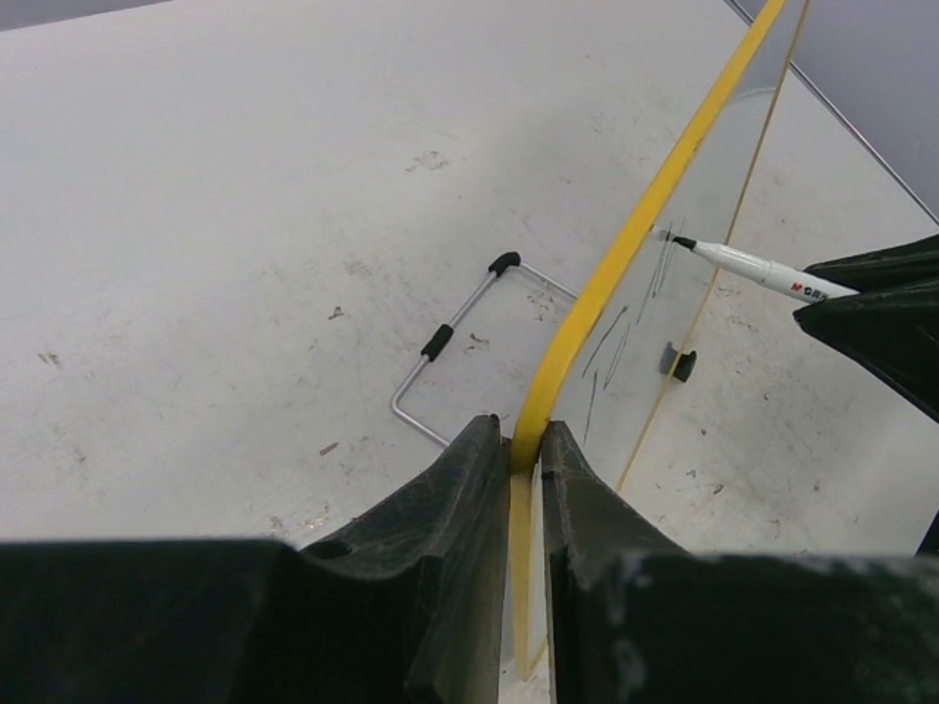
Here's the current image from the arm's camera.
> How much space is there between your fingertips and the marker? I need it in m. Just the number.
0.134
